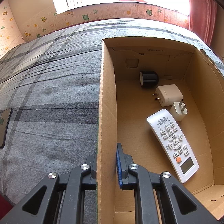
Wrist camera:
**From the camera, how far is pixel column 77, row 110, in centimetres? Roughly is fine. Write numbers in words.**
Twenty-two centimetres.

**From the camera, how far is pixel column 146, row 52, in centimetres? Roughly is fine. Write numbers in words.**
Nineteen centimetres.

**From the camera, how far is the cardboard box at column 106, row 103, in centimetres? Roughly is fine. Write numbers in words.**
Ten centimetres.

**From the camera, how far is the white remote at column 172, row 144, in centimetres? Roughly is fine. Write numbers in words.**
Fourteen centimetres.

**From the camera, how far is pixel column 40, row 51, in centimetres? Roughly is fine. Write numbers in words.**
Forty-seven centimetres.

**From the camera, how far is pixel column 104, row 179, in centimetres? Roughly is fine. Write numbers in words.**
Six centimetres.

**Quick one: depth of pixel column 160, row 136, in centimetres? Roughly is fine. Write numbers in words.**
Fifteen centimetres.

